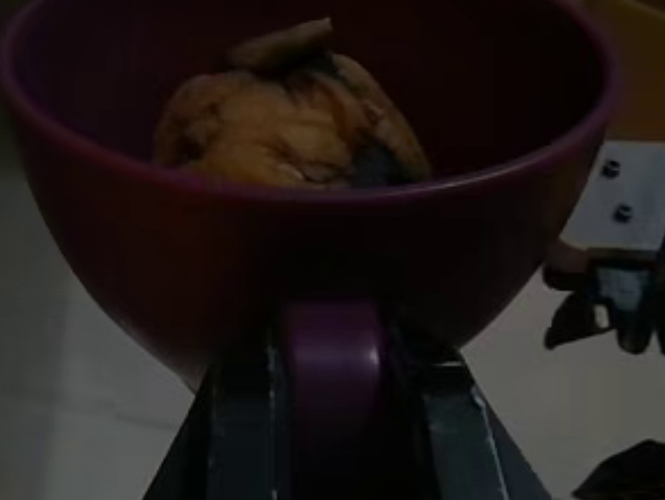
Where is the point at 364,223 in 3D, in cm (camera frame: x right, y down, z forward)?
(0.3, -0.3, 10.3)

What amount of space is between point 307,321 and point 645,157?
269 millimetres

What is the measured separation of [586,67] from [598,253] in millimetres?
194

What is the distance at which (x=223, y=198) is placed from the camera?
0.325ft

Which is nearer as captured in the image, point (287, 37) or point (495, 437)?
point (495, 437)

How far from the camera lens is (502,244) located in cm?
11.6

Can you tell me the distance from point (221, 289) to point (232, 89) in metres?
0.052

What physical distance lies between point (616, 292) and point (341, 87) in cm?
20.1

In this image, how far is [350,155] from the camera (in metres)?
0.144

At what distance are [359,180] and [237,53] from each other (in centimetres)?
3.5

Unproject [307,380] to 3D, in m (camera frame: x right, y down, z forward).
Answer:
(-0.003, 0.013, 0.095)

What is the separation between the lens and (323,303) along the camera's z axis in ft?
0.346

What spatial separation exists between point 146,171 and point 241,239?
0.013 metres

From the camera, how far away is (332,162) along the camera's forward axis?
14.1 centimetres

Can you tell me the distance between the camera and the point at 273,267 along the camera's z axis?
0.106 metres

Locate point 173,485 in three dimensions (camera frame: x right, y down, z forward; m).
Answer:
(-0.014, 0.020, 0.080)

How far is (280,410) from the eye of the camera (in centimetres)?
8.7

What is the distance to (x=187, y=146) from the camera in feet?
0.489

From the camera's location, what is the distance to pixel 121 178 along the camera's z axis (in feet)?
0.334
